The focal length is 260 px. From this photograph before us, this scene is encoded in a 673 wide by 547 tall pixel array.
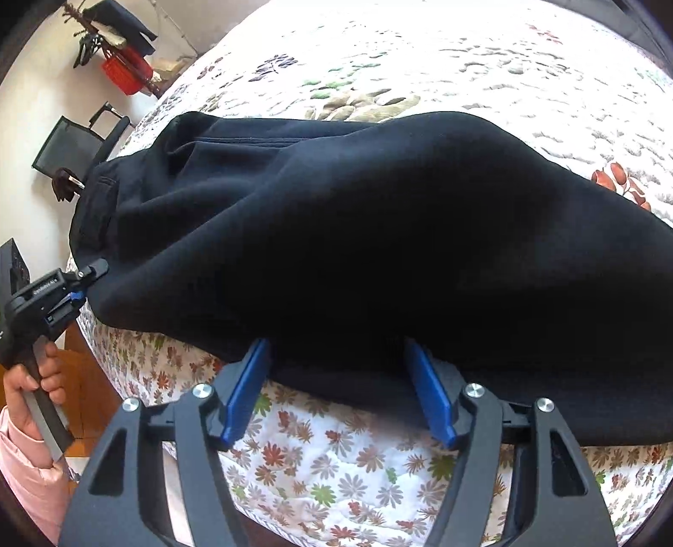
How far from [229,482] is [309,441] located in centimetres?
6.9

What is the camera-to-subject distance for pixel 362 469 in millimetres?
94

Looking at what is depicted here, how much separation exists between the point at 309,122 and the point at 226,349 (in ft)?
0.513

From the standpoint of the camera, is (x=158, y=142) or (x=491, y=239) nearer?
(x=491, y=239)

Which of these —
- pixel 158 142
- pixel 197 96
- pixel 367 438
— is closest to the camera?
pixel 367 438

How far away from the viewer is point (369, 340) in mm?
107

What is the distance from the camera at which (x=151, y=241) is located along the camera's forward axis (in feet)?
0.535

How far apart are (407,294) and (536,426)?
0.065 metres

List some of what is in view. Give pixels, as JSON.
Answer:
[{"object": "black chair", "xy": [77, 141]}]

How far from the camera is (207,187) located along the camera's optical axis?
152mm

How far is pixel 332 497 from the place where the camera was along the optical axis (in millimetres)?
92

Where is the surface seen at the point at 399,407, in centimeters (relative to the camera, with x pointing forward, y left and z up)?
(9.4, -2.6, -5.4)

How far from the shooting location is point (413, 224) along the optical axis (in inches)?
3.23

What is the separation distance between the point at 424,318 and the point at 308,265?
0.160 ft

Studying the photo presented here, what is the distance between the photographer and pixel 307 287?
0.102 metres

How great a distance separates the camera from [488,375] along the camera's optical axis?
3.53 inches

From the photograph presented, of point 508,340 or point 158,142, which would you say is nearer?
point 508,340

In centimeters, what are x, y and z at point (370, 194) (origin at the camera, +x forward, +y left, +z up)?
(8.1, -1.1, 2.5)
